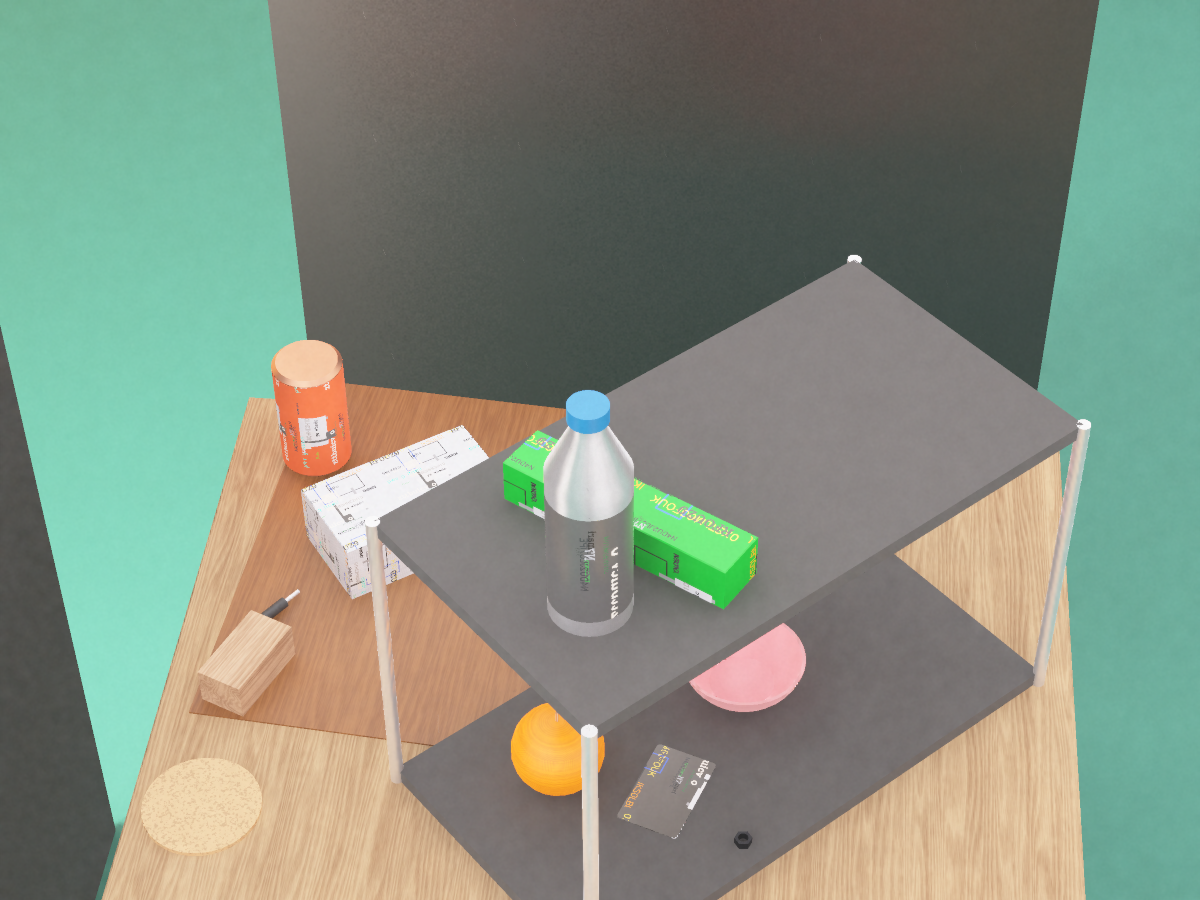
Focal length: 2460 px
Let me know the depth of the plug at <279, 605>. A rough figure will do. about 2.2 m
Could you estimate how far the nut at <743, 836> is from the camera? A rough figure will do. about 2.0 m
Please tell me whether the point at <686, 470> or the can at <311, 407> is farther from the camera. the can at <311, 407>
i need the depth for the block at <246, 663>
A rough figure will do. about 2.1 m
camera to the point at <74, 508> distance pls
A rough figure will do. about 3.4 m
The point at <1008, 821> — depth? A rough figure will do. about 2.0 m
